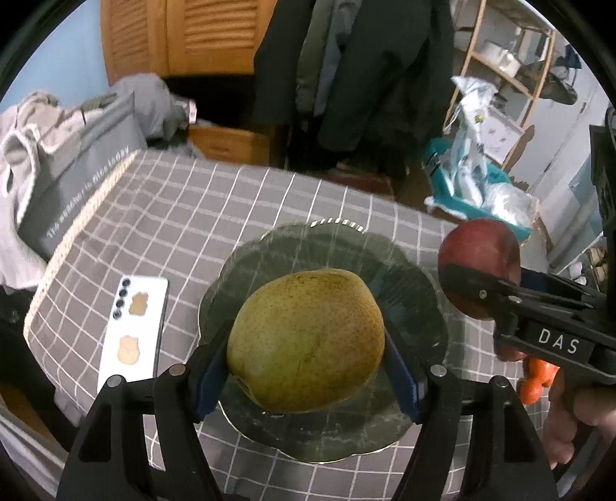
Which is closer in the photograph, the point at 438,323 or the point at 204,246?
the point at 438,323

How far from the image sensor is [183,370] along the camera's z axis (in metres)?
0.070

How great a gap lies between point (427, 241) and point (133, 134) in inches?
22.24

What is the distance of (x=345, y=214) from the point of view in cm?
32.0

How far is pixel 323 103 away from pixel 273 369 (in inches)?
20.97

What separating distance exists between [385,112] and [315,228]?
425 millimetres

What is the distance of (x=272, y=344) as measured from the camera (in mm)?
80

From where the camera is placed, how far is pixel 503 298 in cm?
8.0

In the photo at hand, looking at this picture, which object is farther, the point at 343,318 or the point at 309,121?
the point at 309,121

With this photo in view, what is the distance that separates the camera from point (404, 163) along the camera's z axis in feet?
2.189

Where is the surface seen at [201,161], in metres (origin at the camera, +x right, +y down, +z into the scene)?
(-0.170, -0.159, 0.331)

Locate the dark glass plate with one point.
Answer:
(339,251)

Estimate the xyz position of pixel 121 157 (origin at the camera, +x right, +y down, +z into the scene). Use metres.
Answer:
(-0.355, -0.197, 0.317)

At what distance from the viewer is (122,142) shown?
12.03 inches

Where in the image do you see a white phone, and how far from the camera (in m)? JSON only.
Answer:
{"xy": [133, 328], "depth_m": 0.204}

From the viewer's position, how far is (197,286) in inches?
10.29

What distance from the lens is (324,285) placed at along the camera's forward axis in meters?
0.095

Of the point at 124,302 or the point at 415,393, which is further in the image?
the point at 124,302

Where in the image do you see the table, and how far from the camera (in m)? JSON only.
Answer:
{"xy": [173, 215], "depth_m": 0.300}

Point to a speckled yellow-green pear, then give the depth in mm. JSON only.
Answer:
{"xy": [305, 340], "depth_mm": 80}

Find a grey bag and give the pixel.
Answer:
(77, 185)

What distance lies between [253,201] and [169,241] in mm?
130
